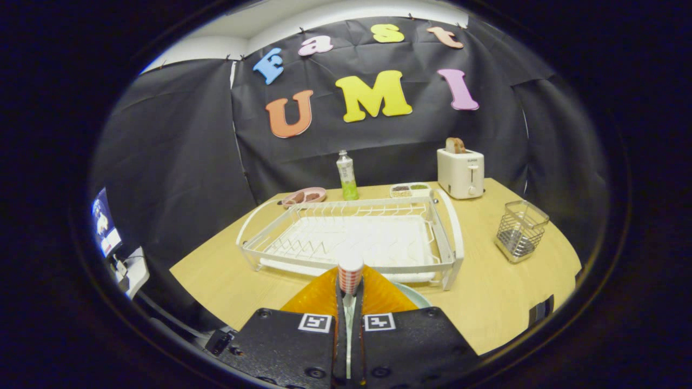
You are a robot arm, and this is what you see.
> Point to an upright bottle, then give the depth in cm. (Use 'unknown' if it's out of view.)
column 347, row 175, 63.9 cm
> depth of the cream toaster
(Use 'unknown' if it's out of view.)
47.6 cm
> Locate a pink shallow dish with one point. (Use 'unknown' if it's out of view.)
column 309, row 194
